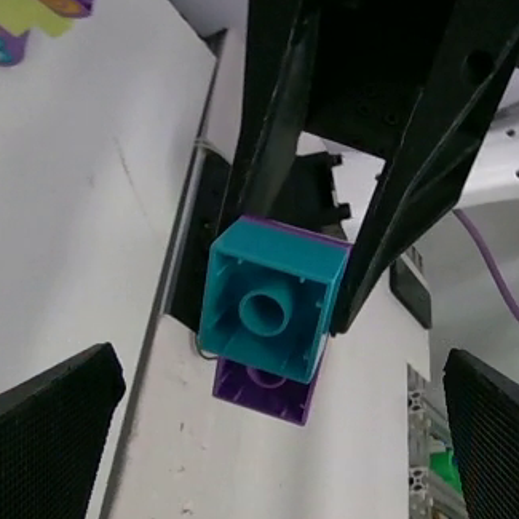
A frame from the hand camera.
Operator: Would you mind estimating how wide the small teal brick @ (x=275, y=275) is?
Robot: Close to 3.2 cm.
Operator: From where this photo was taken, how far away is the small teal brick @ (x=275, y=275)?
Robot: Its depth is about 15.3 cm.
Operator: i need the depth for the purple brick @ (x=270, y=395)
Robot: The purple brick @ (x=270, y=395) sits about 18.7 cm away.
